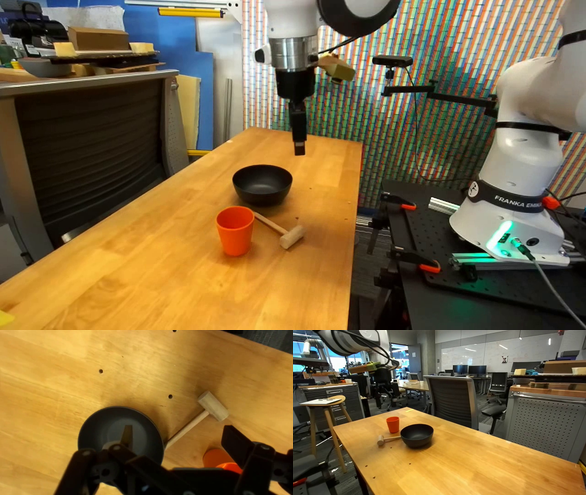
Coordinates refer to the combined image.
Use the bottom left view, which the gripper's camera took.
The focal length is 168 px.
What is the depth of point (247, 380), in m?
0.339
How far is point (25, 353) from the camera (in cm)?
37.7
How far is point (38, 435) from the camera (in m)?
0.417
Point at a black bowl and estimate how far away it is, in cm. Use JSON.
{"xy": [142, 438], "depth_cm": 38.8}
